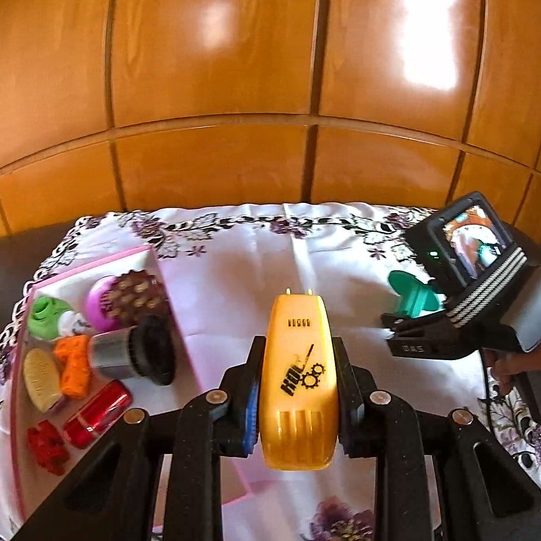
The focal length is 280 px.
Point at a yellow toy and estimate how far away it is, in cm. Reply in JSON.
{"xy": [299, 392], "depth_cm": 8.1}
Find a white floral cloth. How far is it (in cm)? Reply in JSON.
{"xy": [227, 261], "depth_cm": 33.6}
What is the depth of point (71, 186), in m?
0.397
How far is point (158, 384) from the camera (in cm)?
17.7
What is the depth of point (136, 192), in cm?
45.2
